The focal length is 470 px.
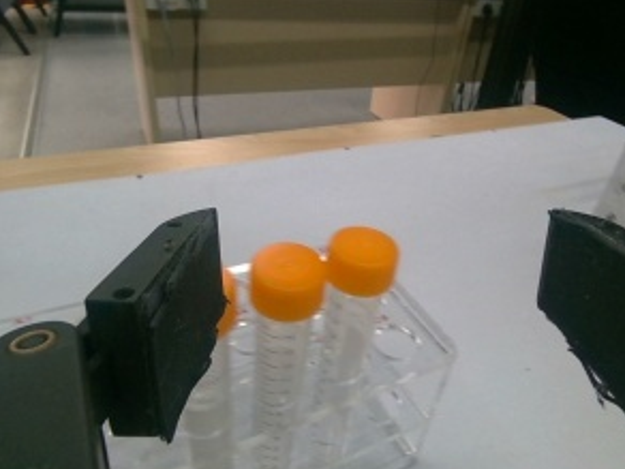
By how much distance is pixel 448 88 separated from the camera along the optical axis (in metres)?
1.818

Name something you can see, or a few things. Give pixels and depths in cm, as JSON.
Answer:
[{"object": "tubes", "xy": [287, 285], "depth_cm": 11.9}]

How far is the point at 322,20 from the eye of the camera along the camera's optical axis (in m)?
1.532

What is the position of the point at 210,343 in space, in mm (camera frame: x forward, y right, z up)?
(92, -20, -21)

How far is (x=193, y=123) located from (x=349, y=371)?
157.1 cm

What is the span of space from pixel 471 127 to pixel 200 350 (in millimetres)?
582

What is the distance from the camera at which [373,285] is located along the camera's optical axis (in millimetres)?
130

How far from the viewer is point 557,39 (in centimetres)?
134.9

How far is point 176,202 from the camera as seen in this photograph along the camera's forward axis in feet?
1.214

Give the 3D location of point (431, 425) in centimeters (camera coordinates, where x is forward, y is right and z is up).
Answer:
(22.4, 5.8, -9.3)

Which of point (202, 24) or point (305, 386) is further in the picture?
point (202, 24)

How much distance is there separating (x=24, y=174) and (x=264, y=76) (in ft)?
4.085

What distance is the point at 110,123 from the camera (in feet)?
7.059

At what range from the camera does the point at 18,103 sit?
7.405 ft

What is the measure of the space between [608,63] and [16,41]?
10.485ft

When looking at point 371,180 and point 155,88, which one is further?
point 155,88

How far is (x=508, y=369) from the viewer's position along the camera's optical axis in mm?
254
